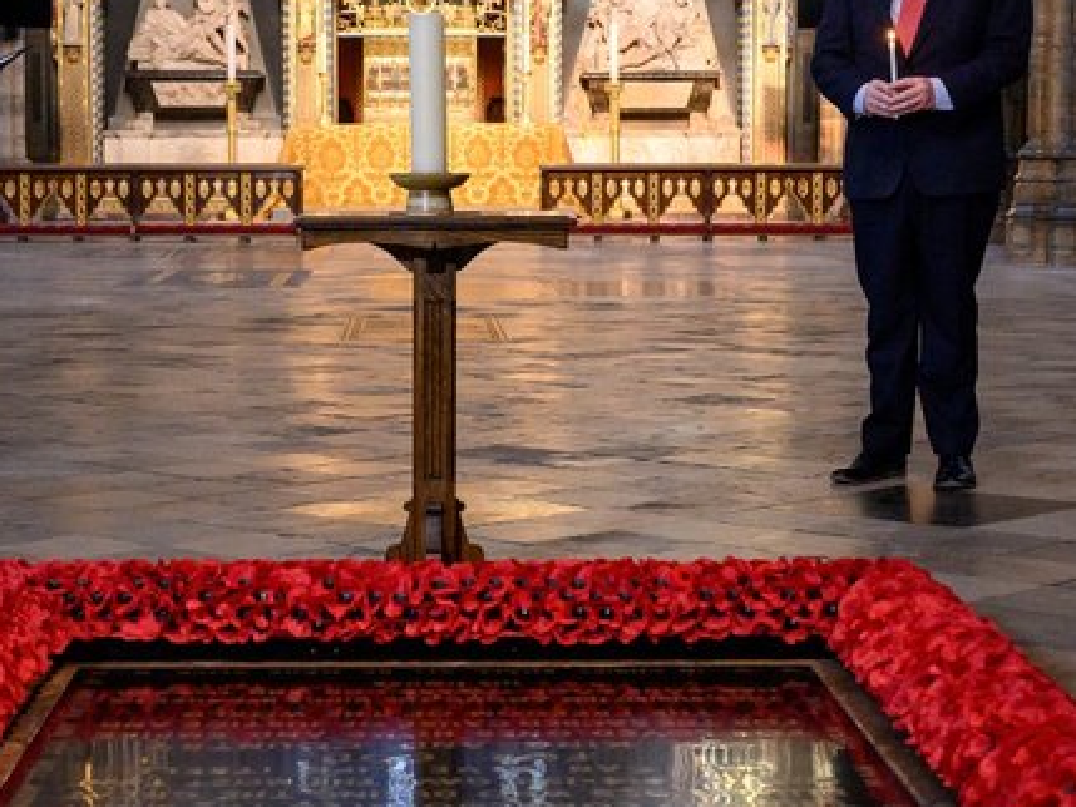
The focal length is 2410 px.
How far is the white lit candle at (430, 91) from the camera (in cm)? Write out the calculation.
Edges: (425, 10), (429, 174)
True span ≈ 33.5 cm
Apparent span = √((429 - 425)² + (174 - 10)²) = 164 px
Distance from the camera = focal length × true span / apparent span = 2410 × 33.5 / 164 = 492.3 cm
